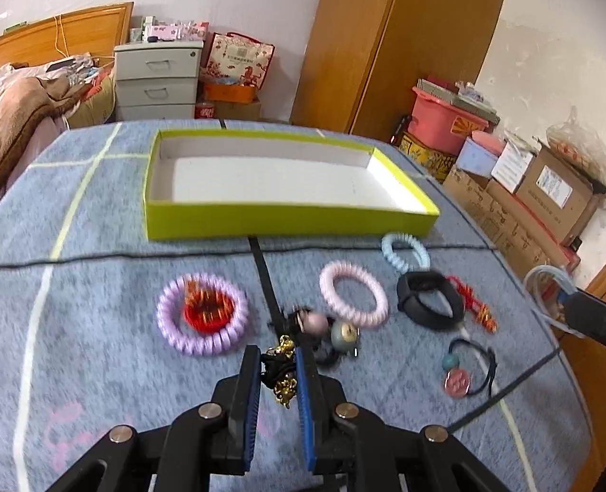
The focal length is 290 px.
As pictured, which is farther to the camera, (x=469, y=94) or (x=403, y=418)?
(x=469, y=94)

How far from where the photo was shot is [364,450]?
2.29 inches

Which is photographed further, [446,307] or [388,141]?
[388,141]

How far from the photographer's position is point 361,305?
0.203m

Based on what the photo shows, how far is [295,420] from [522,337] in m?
0.252

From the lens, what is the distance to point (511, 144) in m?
0.772

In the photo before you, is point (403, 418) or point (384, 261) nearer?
point (403, 418)

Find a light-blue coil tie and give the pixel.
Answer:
(405, 251)

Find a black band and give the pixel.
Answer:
(429, 301)

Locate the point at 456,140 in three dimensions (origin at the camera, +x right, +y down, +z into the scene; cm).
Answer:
(62.0, -43.4, 101.2)

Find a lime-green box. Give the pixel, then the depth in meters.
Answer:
(281, 225), 0.225 meters

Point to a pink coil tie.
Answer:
(353, 294)

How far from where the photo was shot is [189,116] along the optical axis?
122.4cm

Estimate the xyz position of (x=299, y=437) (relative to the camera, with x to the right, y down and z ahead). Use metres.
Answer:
(0.000, 0.093, 0.122)

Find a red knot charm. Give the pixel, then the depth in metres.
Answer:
(479, 308), 0.226 metres

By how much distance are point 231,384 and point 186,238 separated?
0.466ft

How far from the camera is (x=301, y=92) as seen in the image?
1605mm

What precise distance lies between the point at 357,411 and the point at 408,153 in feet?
3.963

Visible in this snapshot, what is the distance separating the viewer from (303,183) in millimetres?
311

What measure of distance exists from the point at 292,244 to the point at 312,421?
168mm

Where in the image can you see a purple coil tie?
(203, 320)

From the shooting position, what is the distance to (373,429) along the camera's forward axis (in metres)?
0.066

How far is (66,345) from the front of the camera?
0.117 meters
